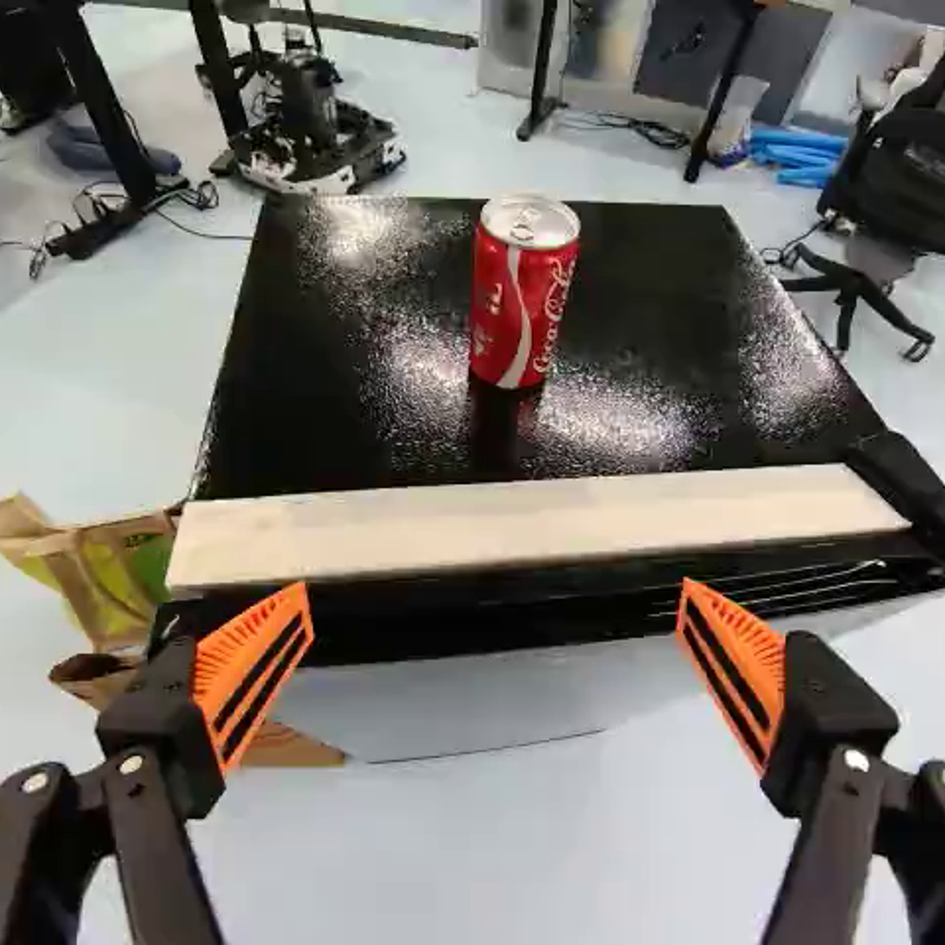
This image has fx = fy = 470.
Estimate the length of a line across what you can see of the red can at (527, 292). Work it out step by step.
Real span ≈ 5.7 cm
Edges: (472, 289), (568, 295)
Span in pixels = √((568 − 472)² + (295 − 289)²) = 96 px
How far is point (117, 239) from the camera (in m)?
1.688
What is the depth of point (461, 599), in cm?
24.7
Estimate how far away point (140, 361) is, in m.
1.383
